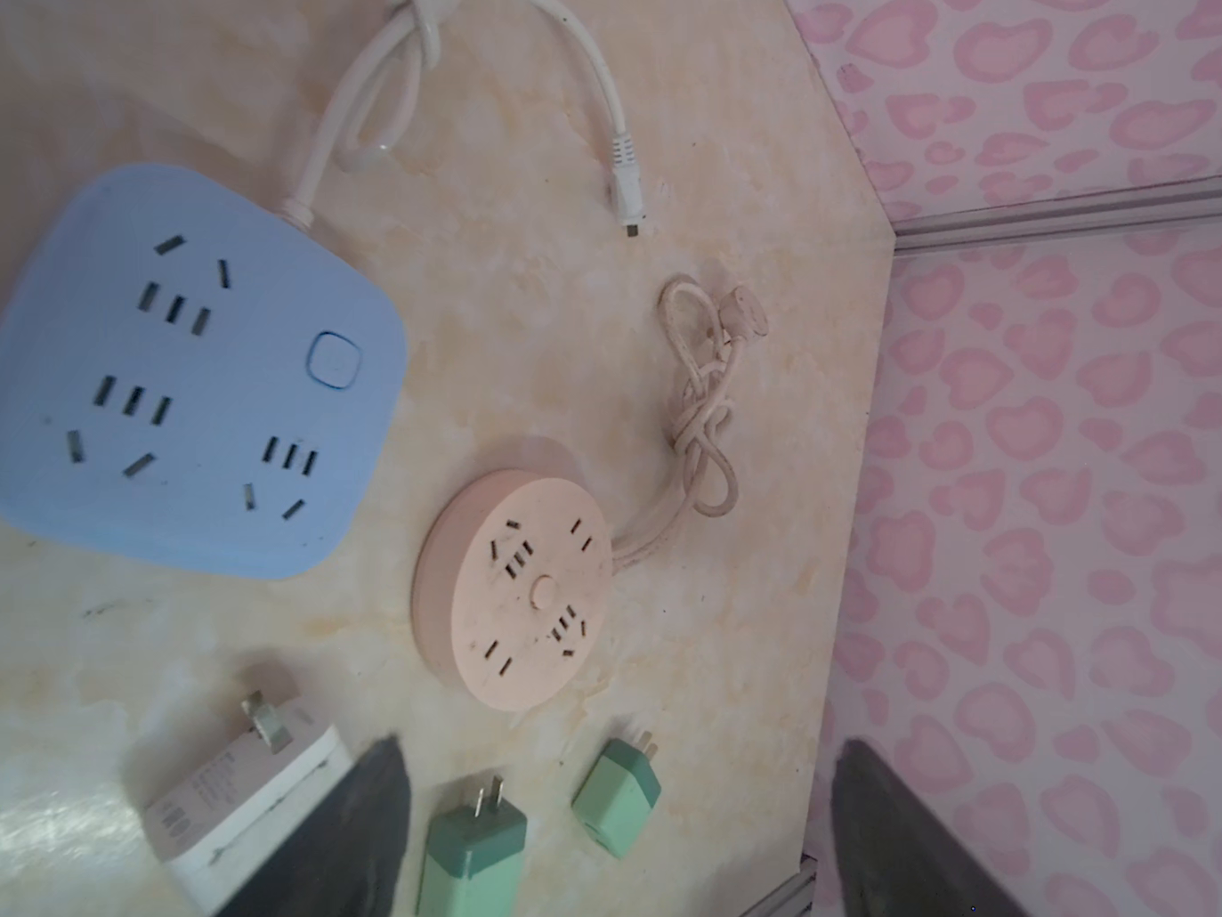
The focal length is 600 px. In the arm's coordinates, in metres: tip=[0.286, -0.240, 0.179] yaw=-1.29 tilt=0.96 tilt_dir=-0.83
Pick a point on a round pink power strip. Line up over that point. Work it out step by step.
Round pink power strip: at (515, 562)
Where the gripper would land: (255, 584)
Error right in the image ≈ 0.102 m
Error up in the image ≈ -0.017 m, after correcting for the viewing angle (in raw pixels, the point is above the landing spot)
Image right, in the arm's axes = (cos(yaw), sin(yaw)) = (cos(-1.29), sin(-1.29)) = (0.277, -0.961)
Image up, in the arm's axes = (-sin(yaw), cos(yaw)) = (0.961, 0.277)
Move = error right · image right + error up · image up = 0.102 · (0.277, -0.961) + (-0.017) · (0.961, 0.277) = (0.012, -0.103) m
New position = tip + move = (0.286, -0.240) + (0.012, -0.103) = (0.298, -0.343) m
Length of the move = √(0.012² + (-0.103)²) = 0.104 m
Lined up before moving (within 0.02 m)? 0.104 ≥ 0.02, so no
